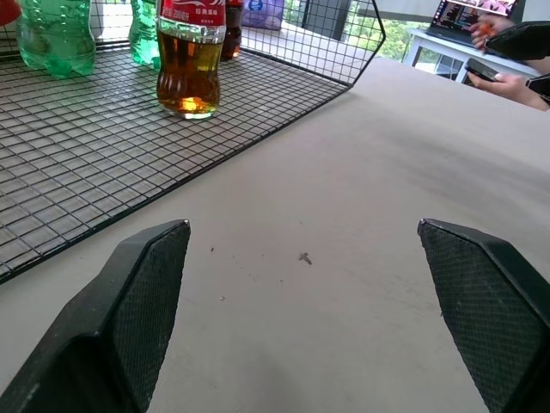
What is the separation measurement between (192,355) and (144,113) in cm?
22.2

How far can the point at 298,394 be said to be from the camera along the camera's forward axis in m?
0.12

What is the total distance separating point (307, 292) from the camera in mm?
163

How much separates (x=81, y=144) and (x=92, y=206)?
0.231ft

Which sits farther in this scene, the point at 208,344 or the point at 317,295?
the point at 317,295

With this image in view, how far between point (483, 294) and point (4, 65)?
1.280 ft

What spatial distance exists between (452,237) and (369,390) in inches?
3.03

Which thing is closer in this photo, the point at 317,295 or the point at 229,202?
the point at 317,295

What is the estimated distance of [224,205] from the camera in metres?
0.20

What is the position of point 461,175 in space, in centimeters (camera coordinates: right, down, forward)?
(16.6, -3.0, 30.1)

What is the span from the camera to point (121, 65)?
355mm

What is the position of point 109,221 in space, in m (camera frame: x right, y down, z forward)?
(-0.085, 0.007, 0.173)

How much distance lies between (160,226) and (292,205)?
0.13m

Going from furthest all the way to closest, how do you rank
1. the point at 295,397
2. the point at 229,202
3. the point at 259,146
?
the point at 259,146 > the point at 229,202 > the point at 295,397

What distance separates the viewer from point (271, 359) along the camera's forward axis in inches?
5.20

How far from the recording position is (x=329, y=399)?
0.12m

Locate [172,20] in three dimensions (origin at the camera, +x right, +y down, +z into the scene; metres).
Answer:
(-0.077, -0.140, 0.249)

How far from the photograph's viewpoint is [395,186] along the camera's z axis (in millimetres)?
263

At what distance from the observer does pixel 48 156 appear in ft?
0.68

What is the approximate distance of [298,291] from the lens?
16.2 centimetres

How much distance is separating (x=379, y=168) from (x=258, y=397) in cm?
21.3

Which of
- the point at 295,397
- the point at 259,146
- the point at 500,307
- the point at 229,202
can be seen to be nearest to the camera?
the point at 500,307

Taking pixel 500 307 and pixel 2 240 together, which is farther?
pixel 2 240
